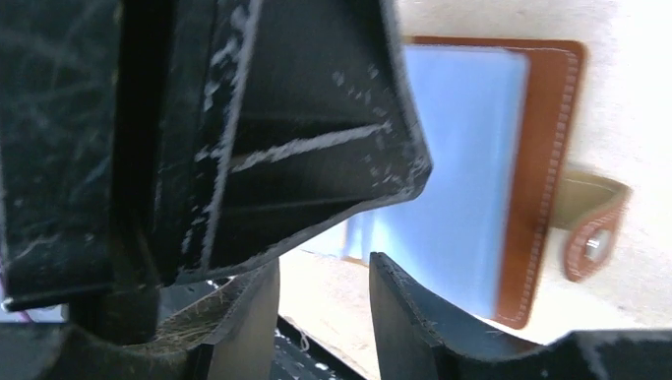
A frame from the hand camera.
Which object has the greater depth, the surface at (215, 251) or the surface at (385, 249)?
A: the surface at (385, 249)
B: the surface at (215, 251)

A

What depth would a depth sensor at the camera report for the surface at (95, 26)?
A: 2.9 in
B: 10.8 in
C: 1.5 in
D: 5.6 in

C

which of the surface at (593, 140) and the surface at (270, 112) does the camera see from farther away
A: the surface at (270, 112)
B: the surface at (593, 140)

B

